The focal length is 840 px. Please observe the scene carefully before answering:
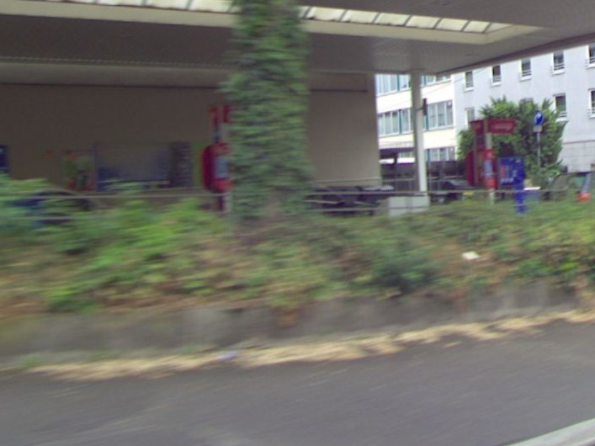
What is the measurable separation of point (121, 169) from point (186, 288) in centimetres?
2047

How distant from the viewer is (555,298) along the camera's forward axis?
8.35m

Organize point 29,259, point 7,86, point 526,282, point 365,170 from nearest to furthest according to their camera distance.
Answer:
point 29,259 < point 526,282 < point 7,86 < point 365,170

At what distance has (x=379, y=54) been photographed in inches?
1058

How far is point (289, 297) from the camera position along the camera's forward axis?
695 centimetres

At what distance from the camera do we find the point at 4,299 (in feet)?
22.7

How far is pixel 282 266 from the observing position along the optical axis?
732cm

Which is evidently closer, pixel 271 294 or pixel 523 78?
pixel 271 294

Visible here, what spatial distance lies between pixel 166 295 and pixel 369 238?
190 centimetres

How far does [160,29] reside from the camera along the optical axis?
72.9 ft

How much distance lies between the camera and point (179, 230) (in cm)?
765

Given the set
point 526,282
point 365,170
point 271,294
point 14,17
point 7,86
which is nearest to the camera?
point 271,294

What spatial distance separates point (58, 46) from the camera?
944 inches

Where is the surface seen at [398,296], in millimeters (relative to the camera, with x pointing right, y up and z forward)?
(907, -640, 7519)

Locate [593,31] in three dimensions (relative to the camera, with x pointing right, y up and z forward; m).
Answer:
(8.74, 5.49, 23.56)

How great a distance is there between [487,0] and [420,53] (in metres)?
8.08

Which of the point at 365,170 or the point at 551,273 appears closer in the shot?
the point at 551,273

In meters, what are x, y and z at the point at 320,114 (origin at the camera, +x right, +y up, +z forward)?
(0.82, 3.68, 29.59)

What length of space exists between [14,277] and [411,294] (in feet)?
10.4

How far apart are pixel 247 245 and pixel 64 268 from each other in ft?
4.71

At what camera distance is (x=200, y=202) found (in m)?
8.07

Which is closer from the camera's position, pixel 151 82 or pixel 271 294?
pixel 271 294

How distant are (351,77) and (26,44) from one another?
36.0 feet
